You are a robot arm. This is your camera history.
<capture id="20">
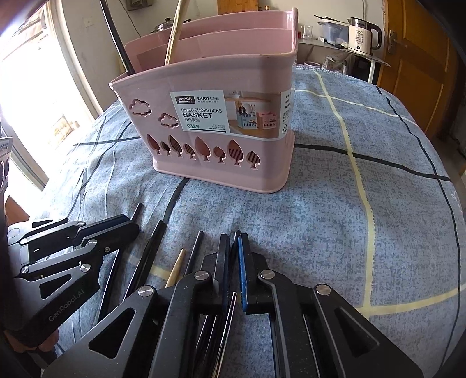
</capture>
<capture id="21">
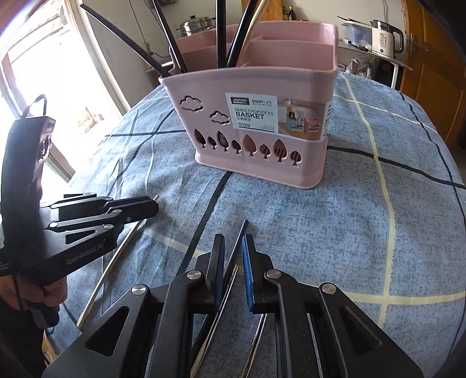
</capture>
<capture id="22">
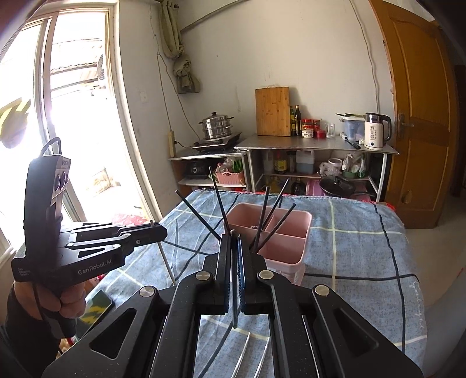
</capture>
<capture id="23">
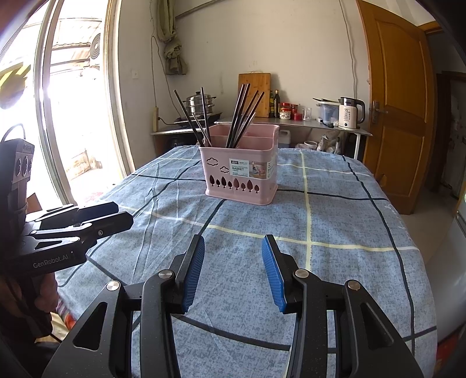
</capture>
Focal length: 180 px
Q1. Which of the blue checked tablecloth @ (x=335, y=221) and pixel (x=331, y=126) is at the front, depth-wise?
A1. the blue checked tablecloth @ (x=335, y=221)

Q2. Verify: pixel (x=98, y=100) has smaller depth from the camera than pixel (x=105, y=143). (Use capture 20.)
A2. no

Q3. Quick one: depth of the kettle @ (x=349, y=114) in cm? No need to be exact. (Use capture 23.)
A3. about 94 centimetres

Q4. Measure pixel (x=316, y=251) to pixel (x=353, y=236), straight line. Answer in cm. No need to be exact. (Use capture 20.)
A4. about 3 centimetres

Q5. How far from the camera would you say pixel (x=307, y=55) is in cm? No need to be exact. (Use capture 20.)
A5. about 98 centimetres

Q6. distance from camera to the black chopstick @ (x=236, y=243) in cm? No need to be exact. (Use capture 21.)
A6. about 14 centimetres

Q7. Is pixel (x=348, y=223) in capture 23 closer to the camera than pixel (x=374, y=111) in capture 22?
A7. yes

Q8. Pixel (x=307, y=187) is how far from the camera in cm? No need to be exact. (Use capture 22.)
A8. about 139 centimetres

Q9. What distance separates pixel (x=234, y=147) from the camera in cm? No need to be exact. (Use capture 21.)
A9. about 17 centimetres

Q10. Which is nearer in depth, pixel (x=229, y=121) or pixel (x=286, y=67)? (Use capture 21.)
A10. pixel (x=286, y=67)

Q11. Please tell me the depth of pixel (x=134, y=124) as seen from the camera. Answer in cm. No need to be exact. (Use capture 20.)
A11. about 14 centimetres

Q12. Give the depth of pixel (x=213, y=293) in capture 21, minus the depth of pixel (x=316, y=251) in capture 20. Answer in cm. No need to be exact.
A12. -4 centimetres

